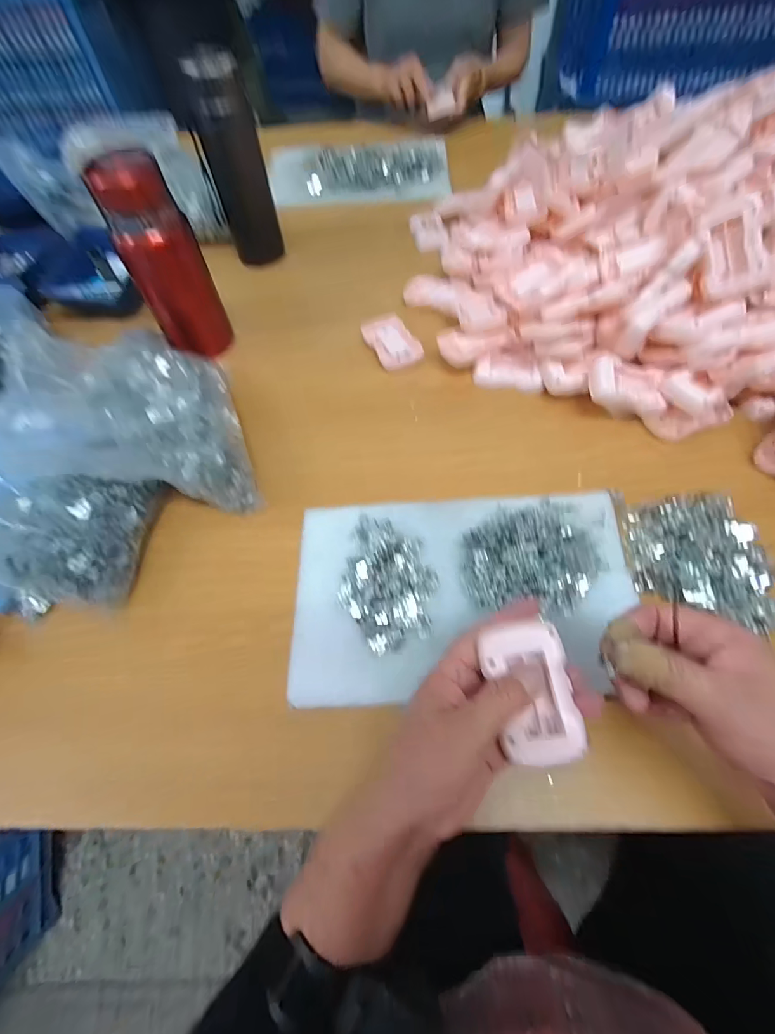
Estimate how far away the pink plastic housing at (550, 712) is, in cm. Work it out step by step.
Opposite edges: (512, 623), (552, 766)
True size: about 9.5 cm
Apparent size = sqrt((552 - 512)^2 + (766 - 623)^2) = 148 px
Focal length: about 430 px
Distance = focal length * true size / apparent size = 430 * 9.5 / 148 = 27.6 cm
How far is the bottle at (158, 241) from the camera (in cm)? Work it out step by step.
Opposite edges: (110, 151), (213, 359)
True size: about 26.9 cm
Apparent size = sqrt((213 - 110)^2 + (359 - 151)^2) = 232 px
Distance = focal length * true size / apparent size = 430 * 26.9 / 232 = 49.9 cm
